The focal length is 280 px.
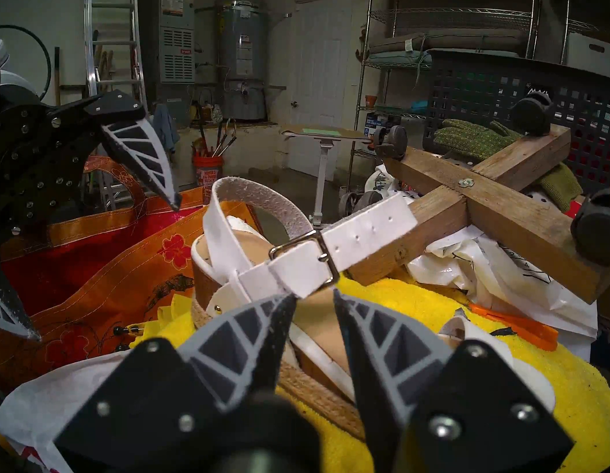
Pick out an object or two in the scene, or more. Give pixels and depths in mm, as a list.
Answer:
- small metal buckle (303, 258): 143 mm

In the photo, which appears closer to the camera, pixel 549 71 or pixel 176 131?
pixel 549 71

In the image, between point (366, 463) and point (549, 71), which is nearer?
point (366, 463)

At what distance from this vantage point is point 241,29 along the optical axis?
278.2cm

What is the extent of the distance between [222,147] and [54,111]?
9.639 ft

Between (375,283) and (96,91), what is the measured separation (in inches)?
95.31

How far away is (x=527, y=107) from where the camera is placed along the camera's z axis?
278 millimetres

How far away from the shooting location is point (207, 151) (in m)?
2.699

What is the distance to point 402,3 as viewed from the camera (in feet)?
6.147

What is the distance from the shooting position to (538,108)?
266 millimetres

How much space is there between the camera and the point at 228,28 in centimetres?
277.6

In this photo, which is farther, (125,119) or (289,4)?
(289,4)

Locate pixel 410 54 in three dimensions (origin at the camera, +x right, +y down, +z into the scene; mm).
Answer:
(755, -1300, 1798)

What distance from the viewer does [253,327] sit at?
9.1cm

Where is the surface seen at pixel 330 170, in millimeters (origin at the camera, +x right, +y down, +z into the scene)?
(269, -708, 2953)

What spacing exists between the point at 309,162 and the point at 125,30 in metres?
2.151

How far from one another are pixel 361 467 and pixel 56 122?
0.245 meters

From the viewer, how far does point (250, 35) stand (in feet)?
9.446
